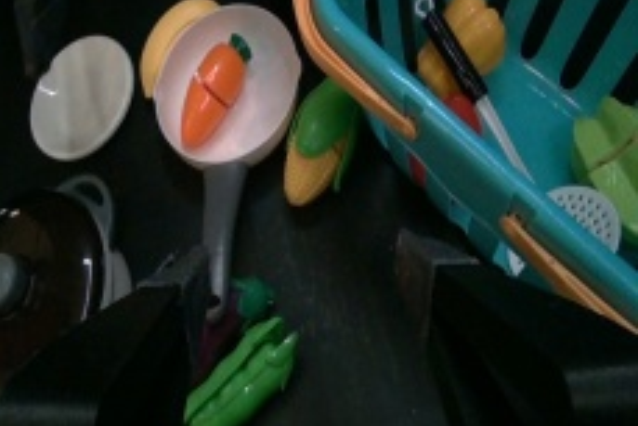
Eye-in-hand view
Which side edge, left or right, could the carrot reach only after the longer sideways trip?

right

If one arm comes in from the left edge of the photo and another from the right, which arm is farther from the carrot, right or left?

right

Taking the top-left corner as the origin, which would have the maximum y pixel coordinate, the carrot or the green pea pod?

the green pea pod

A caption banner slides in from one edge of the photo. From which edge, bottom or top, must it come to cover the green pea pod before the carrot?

bottom

